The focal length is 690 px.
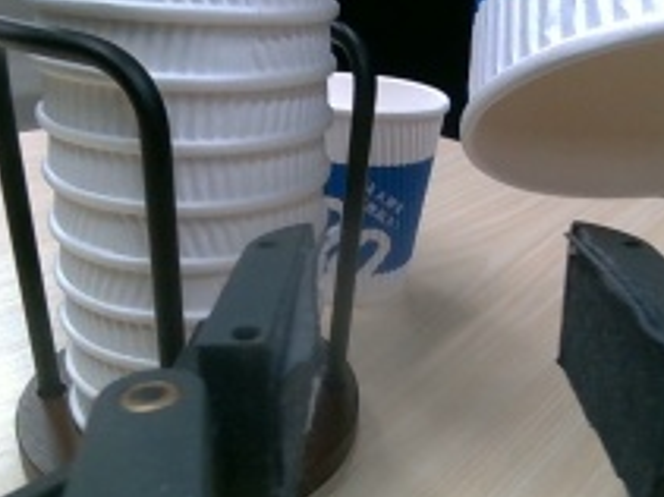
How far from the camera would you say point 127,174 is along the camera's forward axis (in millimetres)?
162

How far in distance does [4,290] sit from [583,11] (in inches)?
10.95

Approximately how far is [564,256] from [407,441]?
0.185 metres

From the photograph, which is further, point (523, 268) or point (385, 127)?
point (523, 268)

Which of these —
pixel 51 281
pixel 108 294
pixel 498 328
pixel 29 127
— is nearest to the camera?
pixel 108 294

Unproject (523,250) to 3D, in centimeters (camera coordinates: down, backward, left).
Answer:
(0.1, -37.2, -10.7)

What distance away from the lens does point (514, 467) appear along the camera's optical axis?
216mm

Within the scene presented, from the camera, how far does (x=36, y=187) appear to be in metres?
0.419

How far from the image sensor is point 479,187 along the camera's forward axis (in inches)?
18.32

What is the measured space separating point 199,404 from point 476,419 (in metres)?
0.183

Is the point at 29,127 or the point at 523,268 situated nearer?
the point at 523,268

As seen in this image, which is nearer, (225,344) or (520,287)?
(225,344)

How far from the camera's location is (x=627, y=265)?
0.280ft

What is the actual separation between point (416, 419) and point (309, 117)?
116mm

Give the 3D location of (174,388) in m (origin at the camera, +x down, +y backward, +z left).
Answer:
(0.015, -0.074, 0.016)

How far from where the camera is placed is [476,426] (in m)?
0.233

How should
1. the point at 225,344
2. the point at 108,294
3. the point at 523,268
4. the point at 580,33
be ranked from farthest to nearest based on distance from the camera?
the point at 523,268 → the point at 108,294 → the point at 580,33 → the point at 225,344

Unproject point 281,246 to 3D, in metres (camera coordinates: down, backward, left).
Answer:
(0.000, -0.099, 0.007)

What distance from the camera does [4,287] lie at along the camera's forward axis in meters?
0.306

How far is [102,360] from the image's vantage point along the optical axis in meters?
0.186

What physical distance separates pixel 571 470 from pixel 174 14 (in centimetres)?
17.8

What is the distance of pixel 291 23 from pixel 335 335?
0.341 feet

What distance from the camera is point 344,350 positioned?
226 millimetres
